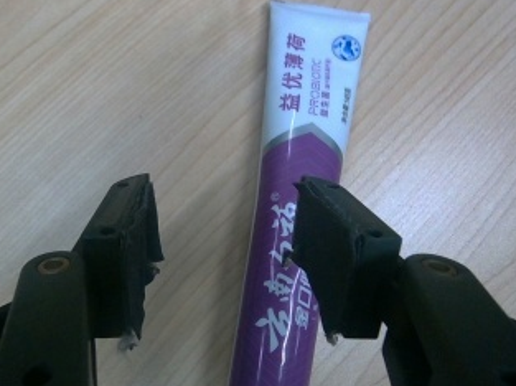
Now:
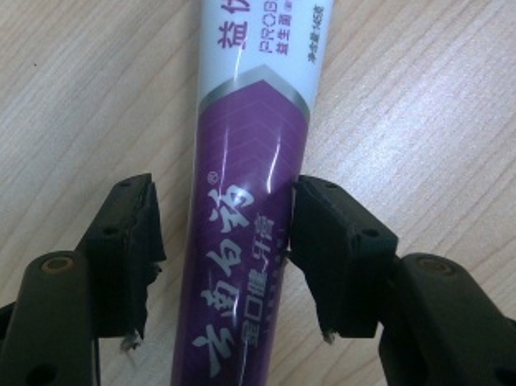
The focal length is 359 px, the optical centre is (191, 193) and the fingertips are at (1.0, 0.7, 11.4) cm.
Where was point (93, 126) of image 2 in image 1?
[178, 161]
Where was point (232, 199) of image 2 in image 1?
[289, 212]
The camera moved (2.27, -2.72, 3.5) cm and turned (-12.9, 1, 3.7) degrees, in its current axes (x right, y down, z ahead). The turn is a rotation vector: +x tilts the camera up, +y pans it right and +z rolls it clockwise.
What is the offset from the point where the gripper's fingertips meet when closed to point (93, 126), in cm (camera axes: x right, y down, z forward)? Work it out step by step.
In image 1: (178, 161)
Lens distortion: small
Without the rotation = (178, 161) rotated by (12.9, -1, -3.7) degrees = (166, 78)
Parallax in x = 166 − 93 = 73 px
Pixels from centre = 166 − 191 = -25 px
Depth = (focal length × move right − pixels from centre × move ahead) / parallax = (359 × 2.27 − (-25) × 3.5) / 73 = (814.93 − (-87.5)) / 73 = 902.43 / 73 = 12.4 cm
Right of the camera = (x − centre x) × depth / focal length = (93 − 191) × 12.4 / 359 = -3.4 cm
Down from the camera = (y − centre y) × depth / focal length = (126 − 193) × 12.4 / 359 = -2.3 cm
Offset = (right, down, depth) − fingertips = (-3.4, -2.3, 12.4) − (1.0, 0.7, 11.4) = (-4.4, -3.0, 1.0) cm
Between the fingers? no
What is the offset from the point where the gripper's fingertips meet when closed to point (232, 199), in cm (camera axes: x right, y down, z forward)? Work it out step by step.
In image 1: (289, 212)
Lens distortion: small
Without the rotation = (289, 212) rotated by (12.9, -1, -3.7) degrees = (282, 124)
Parallax in y = 124 − 199 = -75 px
Pixels from centre = 124 − 193 = -69 px
Depth = (focal length × move down − pixels from centre × move ahead) / parallax = (359 × (-2.72) − (-69) × 3.5) / (-75) = (-976.48 − (-241.5)) / (-75) = -734.98 / (-75) = 9.8 cm
Right of the camera = (x − centre x) × depth / focal length = (232 − 191) × 9.8 / 359 = 1.1 cm
Down from the camera = (y − centre y) × depth / focal length = (199 − 193) × 9.8 / 359 = 0.2 cm
Offset = (right, down, depth) − fingertips = (1.1, 0.2, 9.8) − (1.0, 0.7, 11.4) = (0.1, -0.5, -1.6) cm
Between the fingers? maybe
